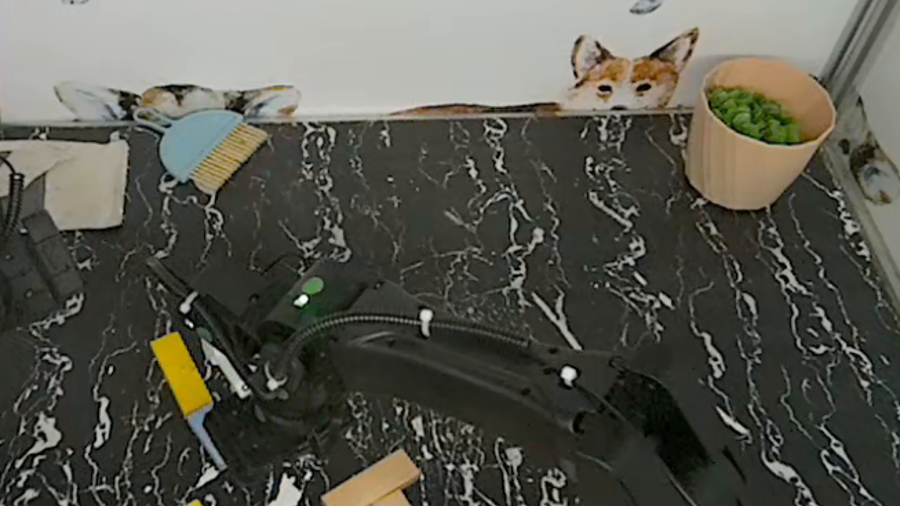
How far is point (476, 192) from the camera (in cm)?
117.9
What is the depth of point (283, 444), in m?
0.814
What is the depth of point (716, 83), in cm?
113.7
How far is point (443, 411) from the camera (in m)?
0.628
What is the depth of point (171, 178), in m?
1.191
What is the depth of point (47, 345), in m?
1.044
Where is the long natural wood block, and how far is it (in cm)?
(372, 487), 94.0 cm
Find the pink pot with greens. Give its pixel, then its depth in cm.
(758, 126), 107.4 cm
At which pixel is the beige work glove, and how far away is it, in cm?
(83, 178), 119.1 cm
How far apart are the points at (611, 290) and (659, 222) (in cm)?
12.1
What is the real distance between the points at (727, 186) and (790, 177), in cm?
6.4
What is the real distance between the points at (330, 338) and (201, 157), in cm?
57.0
